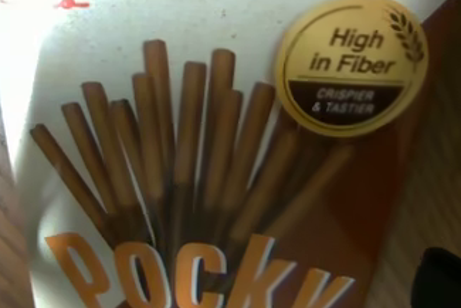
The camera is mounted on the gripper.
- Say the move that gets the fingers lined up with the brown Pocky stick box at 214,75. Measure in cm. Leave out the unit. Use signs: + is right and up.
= +0.4, +4.3
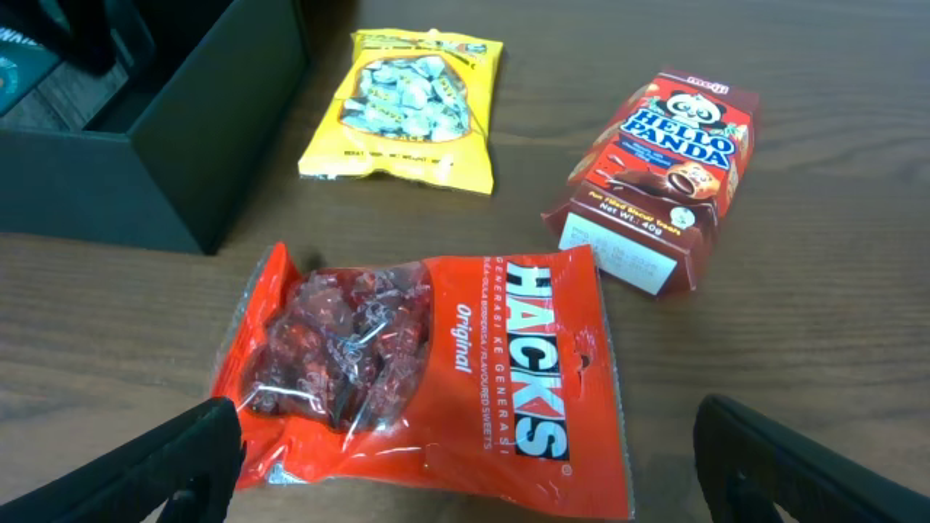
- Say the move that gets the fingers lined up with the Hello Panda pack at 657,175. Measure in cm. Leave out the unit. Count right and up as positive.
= +9.7, +1.2
